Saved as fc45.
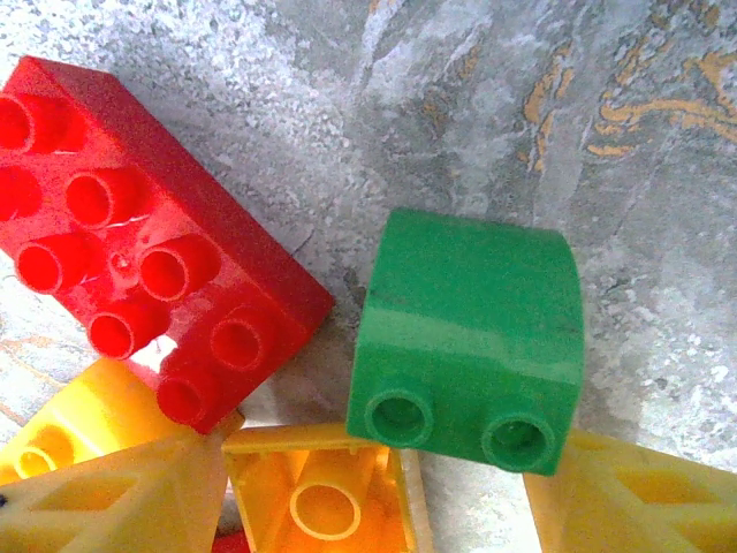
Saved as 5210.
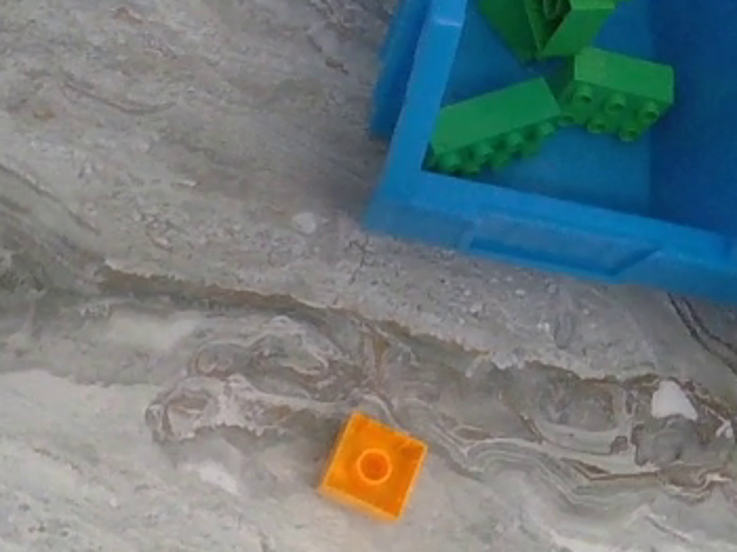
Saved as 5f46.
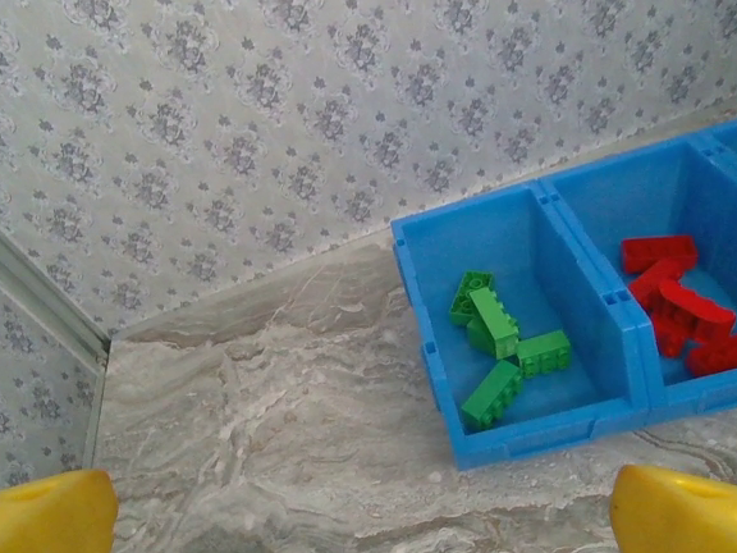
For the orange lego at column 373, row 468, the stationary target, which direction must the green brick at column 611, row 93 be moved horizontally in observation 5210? Left
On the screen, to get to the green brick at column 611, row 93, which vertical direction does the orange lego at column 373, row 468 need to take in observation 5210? Up
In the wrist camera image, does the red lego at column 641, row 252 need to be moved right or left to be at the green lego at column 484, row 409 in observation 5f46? Left
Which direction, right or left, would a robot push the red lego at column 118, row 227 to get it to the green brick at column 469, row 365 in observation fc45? Right
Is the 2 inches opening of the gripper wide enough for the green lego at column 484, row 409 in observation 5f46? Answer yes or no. Yes
